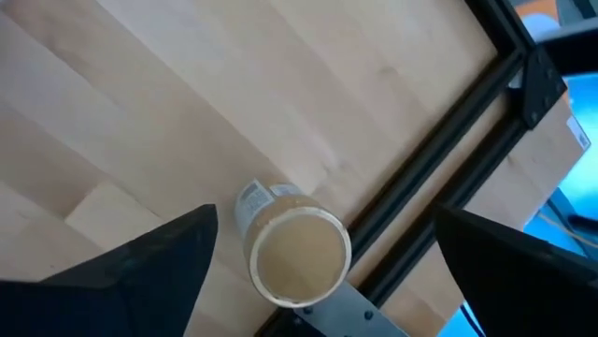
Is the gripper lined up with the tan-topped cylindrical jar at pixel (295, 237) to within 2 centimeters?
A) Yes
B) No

B

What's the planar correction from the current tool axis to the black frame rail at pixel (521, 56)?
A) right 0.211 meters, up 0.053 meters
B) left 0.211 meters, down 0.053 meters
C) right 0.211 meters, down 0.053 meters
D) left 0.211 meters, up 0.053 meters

A

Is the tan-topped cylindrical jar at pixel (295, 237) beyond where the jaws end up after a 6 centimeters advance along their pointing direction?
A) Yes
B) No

B

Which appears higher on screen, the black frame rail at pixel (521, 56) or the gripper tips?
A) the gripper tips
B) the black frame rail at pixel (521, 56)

B

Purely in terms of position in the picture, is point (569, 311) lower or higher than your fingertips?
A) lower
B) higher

A

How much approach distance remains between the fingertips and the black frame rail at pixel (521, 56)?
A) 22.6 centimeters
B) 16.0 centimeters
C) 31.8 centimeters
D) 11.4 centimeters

A

